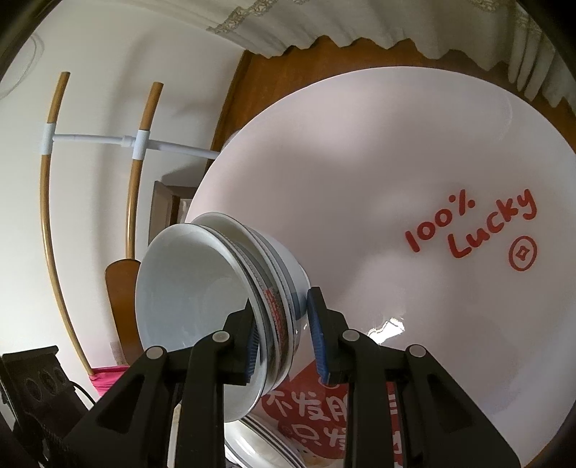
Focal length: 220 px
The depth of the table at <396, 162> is 11.9 cm.
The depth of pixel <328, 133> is 14.5 cm.
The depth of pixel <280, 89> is 99.5 cm.
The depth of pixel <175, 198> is 97.0 cm.
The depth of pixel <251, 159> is 19.3 cm.
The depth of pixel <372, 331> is 13.7 cm.
